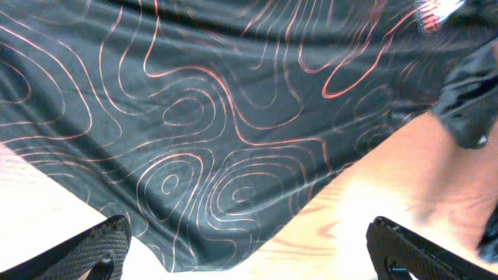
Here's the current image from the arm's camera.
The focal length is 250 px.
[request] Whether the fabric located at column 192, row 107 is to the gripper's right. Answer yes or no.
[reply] no
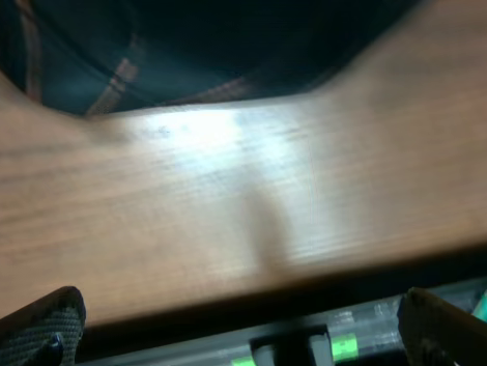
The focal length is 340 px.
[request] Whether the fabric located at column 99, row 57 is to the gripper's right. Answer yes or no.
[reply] no
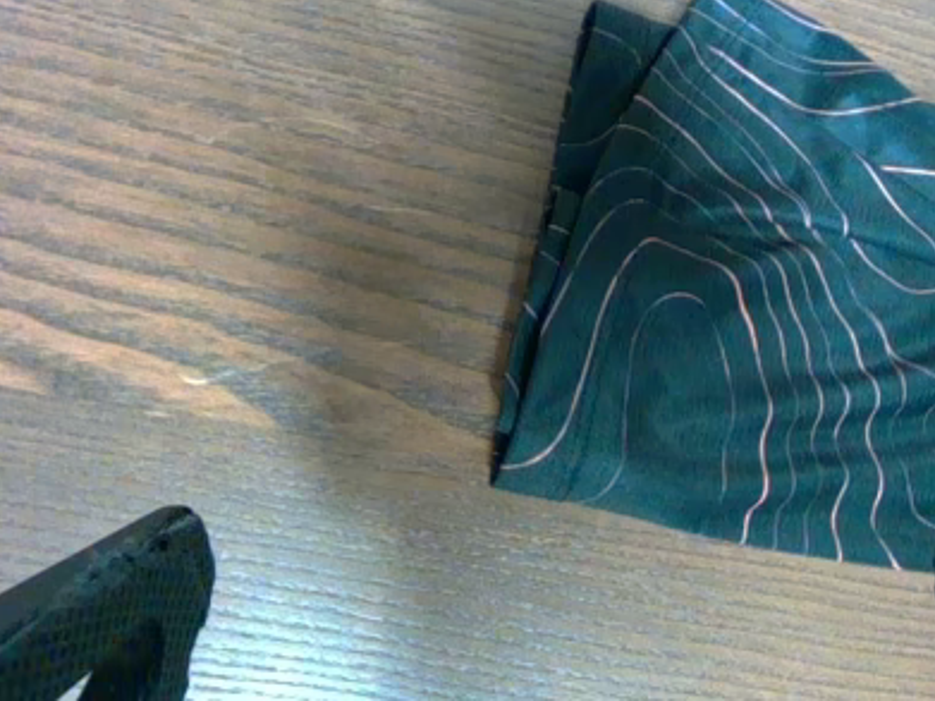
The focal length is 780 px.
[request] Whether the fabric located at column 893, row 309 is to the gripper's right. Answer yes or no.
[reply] yes
